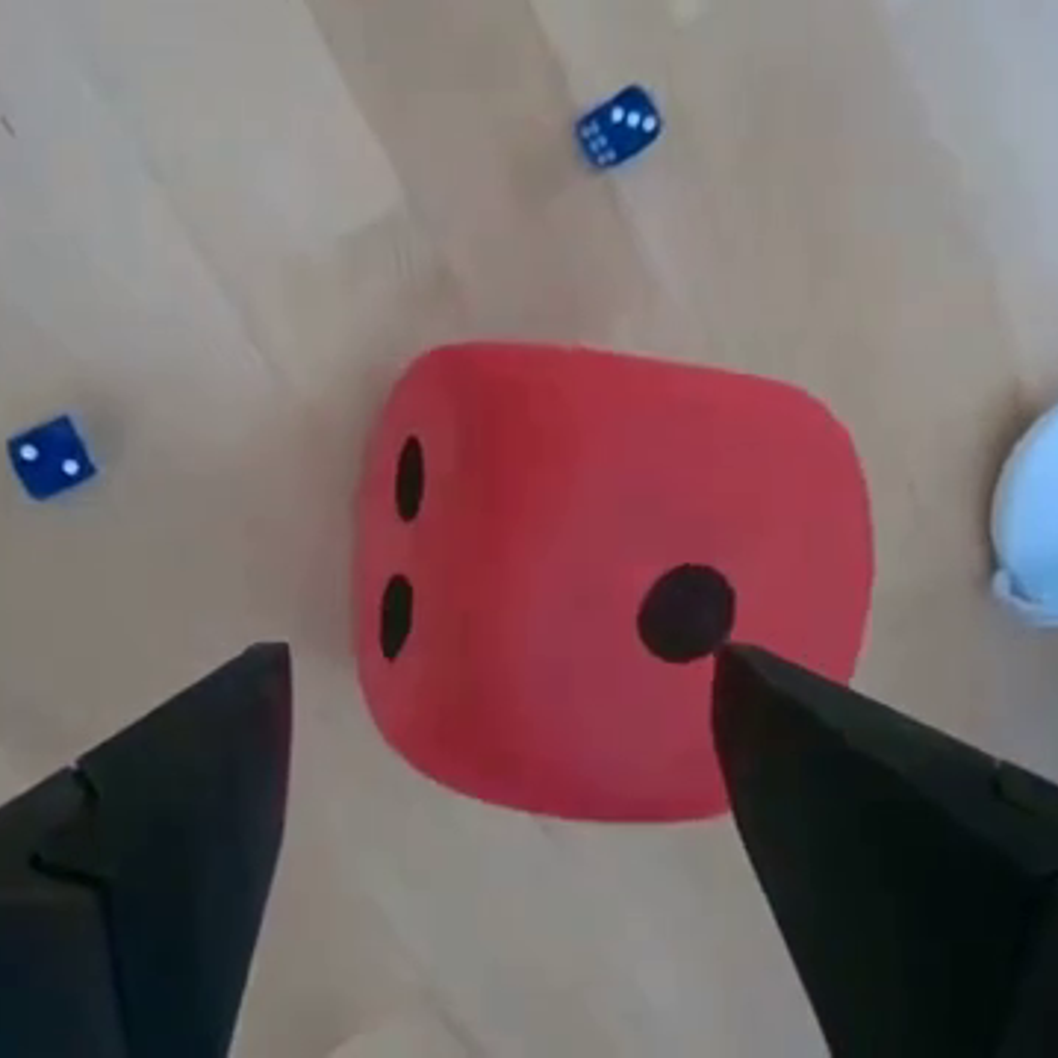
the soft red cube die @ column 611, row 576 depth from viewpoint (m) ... 0.156
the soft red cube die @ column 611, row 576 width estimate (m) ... 0.102
